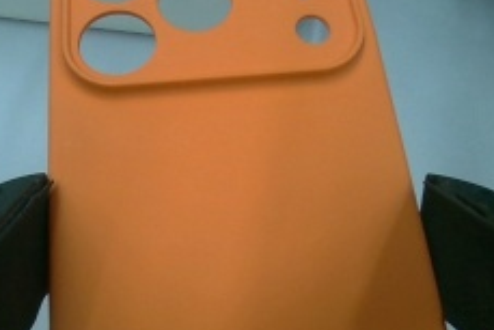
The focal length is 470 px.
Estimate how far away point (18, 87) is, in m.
0.277
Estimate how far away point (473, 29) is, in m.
0.269
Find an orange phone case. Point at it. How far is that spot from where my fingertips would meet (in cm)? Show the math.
Where the fingertips would meet: at (223, 203), depth ≈ 11.4 cm
Orange phone case: at (244, 307), depth ≈ 7.9 cm
Forward = object depth - fingertip depth = 7.9 - 11.4 = -3.5 cm
Right of the fingertips ≈ 0.1 cm
Down from the fingertips ≈ 1.5 cm
Total distance = sqrt(forward^2 + right^2 + down^2) = sqrt((-3.5)^2 + 0.1^2 + 1.5^2) = 3.8 cm
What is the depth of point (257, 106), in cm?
9.1
